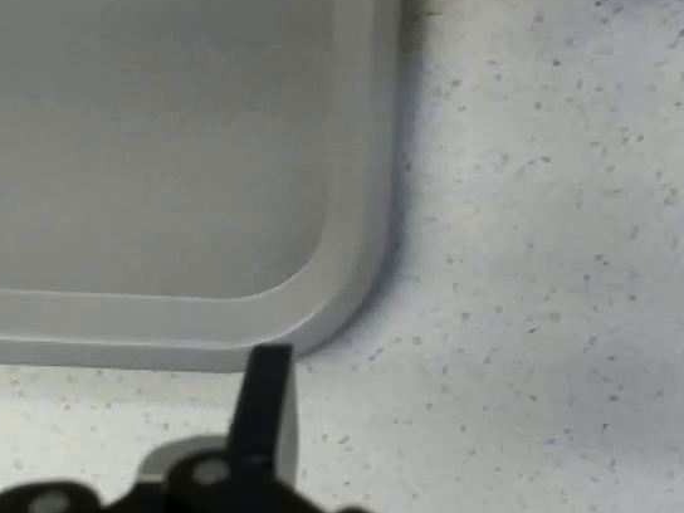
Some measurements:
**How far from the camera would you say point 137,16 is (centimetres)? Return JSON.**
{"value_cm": 28.6}

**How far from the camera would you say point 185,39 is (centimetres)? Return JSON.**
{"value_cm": 28.8}

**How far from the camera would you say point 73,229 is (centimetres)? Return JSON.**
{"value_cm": 31.3}

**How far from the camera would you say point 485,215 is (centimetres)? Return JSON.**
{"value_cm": 30.7}

